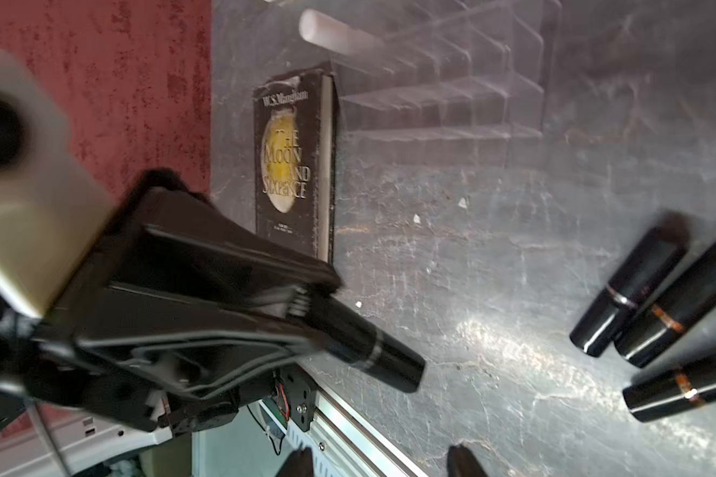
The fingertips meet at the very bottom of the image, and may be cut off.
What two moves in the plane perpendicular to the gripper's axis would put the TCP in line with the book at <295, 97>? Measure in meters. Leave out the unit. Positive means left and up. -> 0.089, 0.061
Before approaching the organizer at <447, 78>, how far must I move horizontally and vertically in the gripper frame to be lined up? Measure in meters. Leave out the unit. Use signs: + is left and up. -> -0.054, 0.081
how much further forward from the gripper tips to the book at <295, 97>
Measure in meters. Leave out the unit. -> 0.367
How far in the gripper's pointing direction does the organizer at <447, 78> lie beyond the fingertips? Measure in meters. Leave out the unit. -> 0.250
